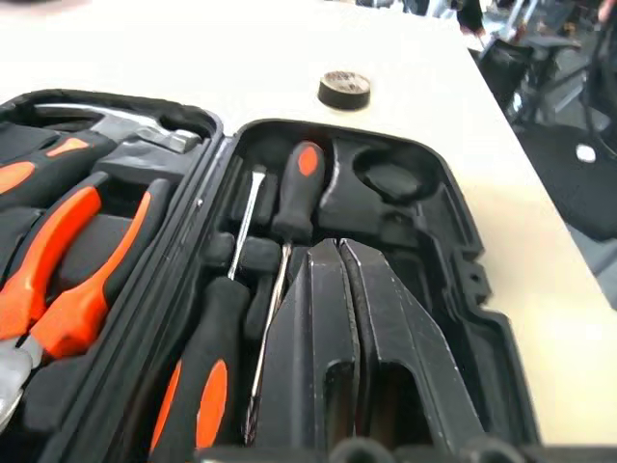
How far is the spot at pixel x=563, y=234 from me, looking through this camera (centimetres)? 25.9 centimetres
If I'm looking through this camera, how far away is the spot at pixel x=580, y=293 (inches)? 8.7 inches
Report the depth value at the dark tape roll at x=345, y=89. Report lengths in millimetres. 360 millimetres
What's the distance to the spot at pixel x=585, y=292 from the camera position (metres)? 0.223 metres
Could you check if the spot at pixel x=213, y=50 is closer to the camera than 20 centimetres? no
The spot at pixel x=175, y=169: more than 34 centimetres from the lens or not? no
